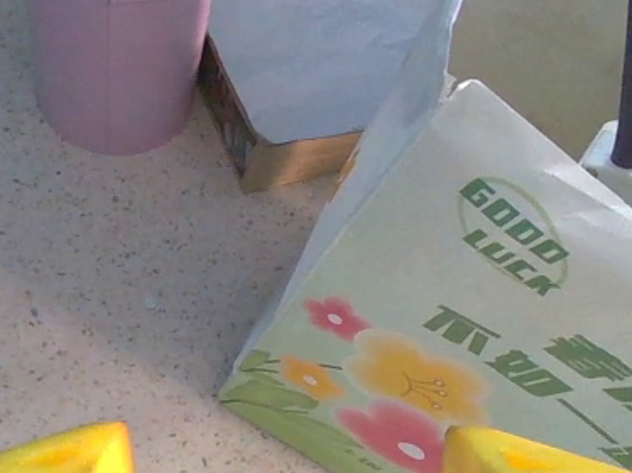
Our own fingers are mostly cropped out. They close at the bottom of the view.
<question>The paper bag at column 474, row 282 - right of the hand or not? Write 1 for yes and 0 for no.</question>
<answer>1</answer>
<question>Is the target, the brown box at column 264, row 164, left or right of where the fingers are?</question>
<answer>left</answer>
<question>What's the forward offset of the brown box at column 264, row 164 from the fingertips along the tool axis?</question>
<answer>around 0.310 m</answer>
